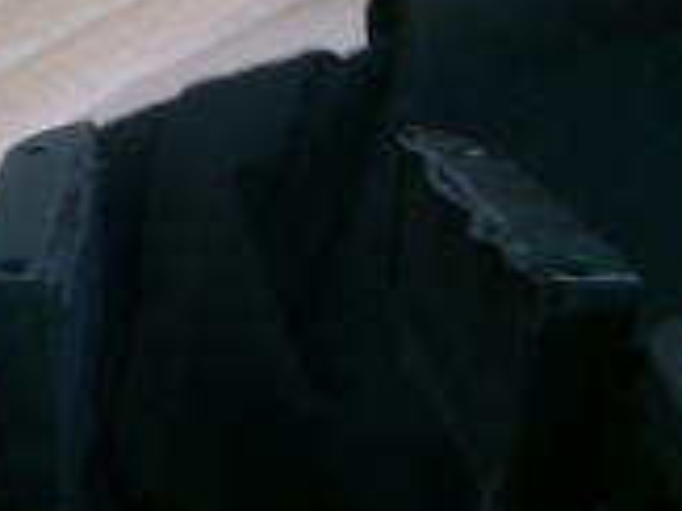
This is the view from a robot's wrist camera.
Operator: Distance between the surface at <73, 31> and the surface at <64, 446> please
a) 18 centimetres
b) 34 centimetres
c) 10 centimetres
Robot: c)
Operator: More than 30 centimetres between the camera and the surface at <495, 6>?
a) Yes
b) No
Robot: b)
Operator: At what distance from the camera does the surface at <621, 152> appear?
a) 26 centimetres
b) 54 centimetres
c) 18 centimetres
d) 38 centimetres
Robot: c)
